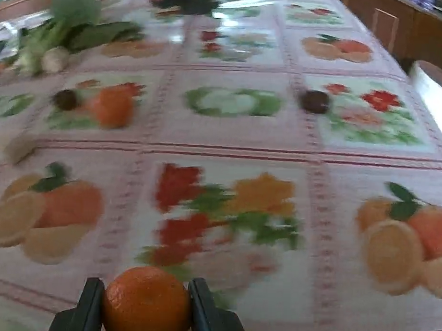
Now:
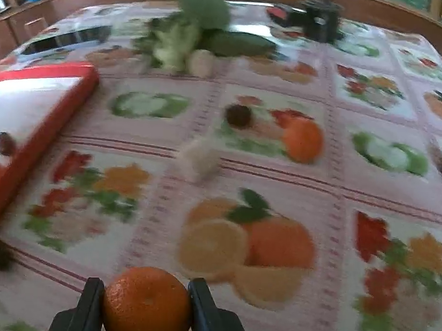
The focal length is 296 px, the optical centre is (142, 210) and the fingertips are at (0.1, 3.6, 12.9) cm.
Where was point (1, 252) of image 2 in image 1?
out of view
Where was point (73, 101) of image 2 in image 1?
out of view
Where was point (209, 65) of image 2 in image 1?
[59, 60]
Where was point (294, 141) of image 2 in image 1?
[100, 110]
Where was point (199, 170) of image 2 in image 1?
[12, 153]
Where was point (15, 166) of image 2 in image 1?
out of view
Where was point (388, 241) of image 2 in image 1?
[199, 188]
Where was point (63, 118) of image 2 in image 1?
out of view
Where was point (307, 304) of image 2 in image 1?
[83, 259]
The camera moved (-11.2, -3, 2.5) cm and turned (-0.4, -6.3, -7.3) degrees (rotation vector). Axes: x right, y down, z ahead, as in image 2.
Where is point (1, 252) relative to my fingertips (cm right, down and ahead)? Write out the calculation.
Match in image 1: out of view, so can't triangulate
Estimated depth ~ 19.2 cm
Right of the camera ~ -10.0 cm
Down from the camera ~ 3.0 cm
Offset = (right, down, depth) - fingertips = (-10.0, 3.0, 19.2) - (0.1, 3.6, 12.9) = (-10.1, -0.6, 6.3) cm
Between the fingers? no
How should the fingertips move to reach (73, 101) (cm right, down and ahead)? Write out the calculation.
Match in image 1: out of view, so can't triangulate
Estimated depth ~ 28.3 cm
Right of the camera ~ -7.1 cm
Down from the camera ~ -11.1 cm
Offset = (right, down, depth) - fingertips = (-7.1, -11.1, 28.3) - (0.1, 3.6, 12.9) = (-7.2, -14.7, 15.4) cm
Between the fingers? no
